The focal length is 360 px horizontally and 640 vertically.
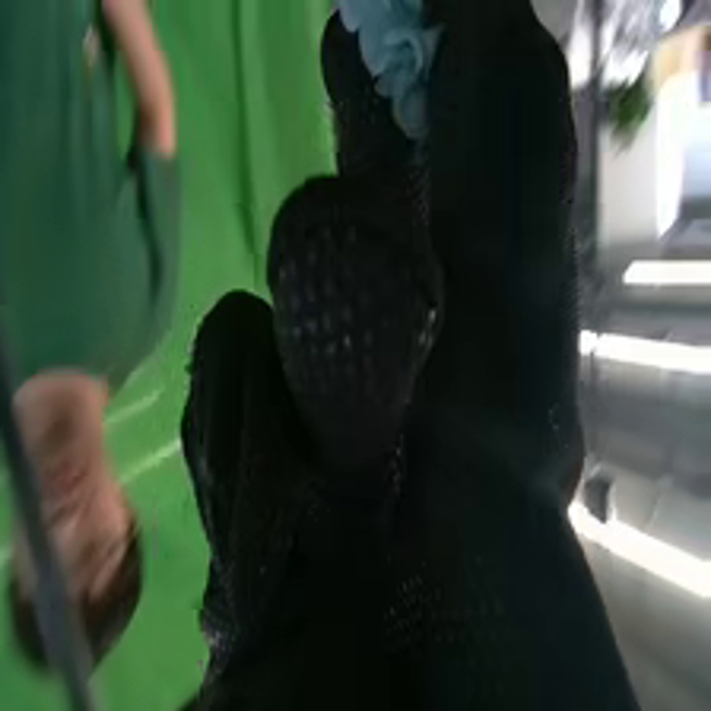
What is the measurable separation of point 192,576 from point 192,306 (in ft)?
1.797

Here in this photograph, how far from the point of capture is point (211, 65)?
1.192 metres

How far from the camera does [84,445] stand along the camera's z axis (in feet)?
1.869

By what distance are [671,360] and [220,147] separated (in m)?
3.514

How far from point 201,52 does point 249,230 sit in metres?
0.353

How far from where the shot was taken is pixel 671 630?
229.6 cm

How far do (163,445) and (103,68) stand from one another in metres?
0.729

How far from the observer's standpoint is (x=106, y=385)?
2.022 ft

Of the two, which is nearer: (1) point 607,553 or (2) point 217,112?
(2) point 217,112

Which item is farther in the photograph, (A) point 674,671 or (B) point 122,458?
(A) point 674,671

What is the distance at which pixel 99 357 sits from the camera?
1.967 ft

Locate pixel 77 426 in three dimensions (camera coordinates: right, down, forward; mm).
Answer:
(-450, 66, 569)

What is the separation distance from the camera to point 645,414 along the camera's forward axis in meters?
3.020

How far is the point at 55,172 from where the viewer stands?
0.559m

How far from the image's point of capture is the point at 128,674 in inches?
47.31

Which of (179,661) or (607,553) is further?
(607,553)

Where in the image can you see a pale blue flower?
(401, 55)

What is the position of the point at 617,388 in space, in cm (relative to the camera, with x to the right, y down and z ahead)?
(231.5, 18.0, 318.7)
